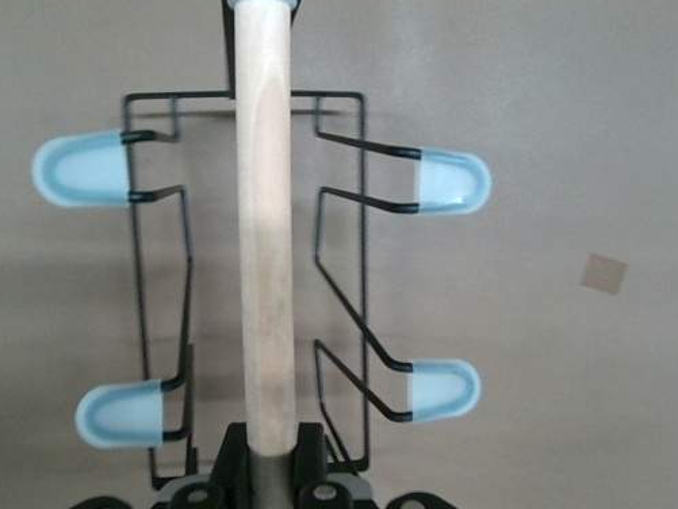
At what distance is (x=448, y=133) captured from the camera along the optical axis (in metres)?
0.348

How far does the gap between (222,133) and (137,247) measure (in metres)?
0.089

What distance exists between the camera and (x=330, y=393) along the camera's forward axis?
0.359 metres

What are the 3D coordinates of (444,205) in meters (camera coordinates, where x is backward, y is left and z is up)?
(-0.163, -0.032, 0.015)

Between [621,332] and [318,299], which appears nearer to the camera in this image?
[318,299]

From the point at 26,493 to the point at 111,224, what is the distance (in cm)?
19.0

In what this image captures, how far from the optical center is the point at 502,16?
34.4 centimetres

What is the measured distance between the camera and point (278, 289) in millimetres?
130

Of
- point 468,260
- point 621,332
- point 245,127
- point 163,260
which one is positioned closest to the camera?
point 245,127

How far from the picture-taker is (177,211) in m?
0.327

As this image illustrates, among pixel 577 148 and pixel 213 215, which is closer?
pixel 213 215

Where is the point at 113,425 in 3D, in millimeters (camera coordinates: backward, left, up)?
(-152, 67, -51)

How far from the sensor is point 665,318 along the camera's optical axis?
39.3cm

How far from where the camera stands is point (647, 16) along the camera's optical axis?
0.360m

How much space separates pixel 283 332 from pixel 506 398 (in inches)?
11.57

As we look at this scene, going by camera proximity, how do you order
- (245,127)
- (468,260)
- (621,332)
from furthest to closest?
1. (621,332)
2. (468,260)
3. (245,127)

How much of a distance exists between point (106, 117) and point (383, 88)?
174mm

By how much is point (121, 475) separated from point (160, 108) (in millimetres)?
243

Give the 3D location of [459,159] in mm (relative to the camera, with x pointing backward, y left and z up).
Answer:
(-163, -37, 29)

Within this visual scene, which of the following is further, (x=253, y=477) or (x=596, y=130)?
(x=596, y=130)

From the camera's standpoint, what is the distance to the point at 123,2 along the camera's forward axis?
12.02 inches

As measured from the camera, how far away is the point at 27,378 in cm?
32.5

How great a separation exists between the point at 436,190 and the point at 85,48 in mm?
254
